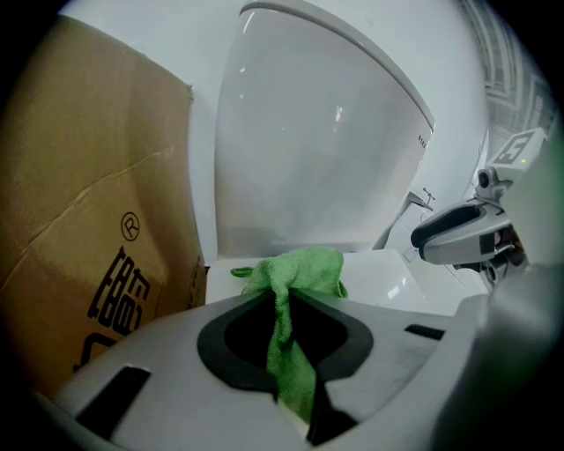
**Which has the larger distance to the camera, the point at (278, 164) or the point at (232, 116)?
(A) the point at (232, 116) (B) the point at (278, 164)**
(B) the point at (278, 164)

**Which has the larger distance to the camera, the point at (281, 287) or the point at (376, 132)?
(A) the point at (376, 132) (B) the point at (281, 287)**
(A) the point at (376, 132)

**Need depth of the point at (293, 183) from the camera.
(A) 9.4 centimeters (B) 15.2 centimeters**
(B) 15.2 centimeters

**How far away from the viewer does the point at (276, 189) sit?
(A) 4.1 centimeters (B) 7.9 centimeters (C) 15.1 centimeters**
(C) 15.1 centimeters

